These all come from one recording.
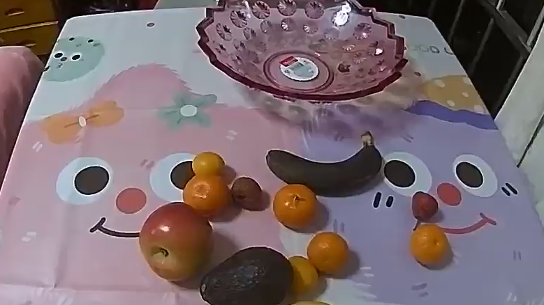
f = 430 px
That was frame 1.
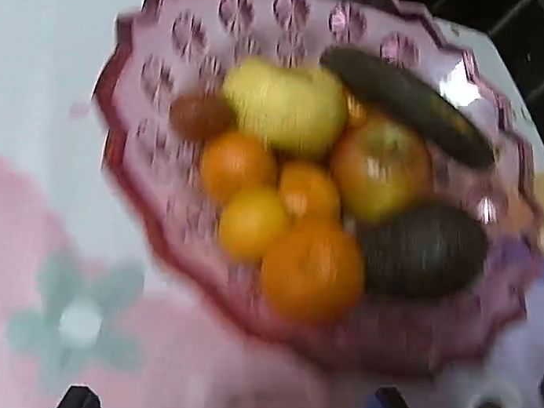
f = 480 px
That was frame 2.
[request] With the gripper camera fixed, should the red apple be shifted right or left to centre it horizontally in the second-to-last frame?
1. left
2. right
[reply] 2.
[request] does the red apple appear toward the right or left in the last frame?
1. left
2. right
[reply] 2.
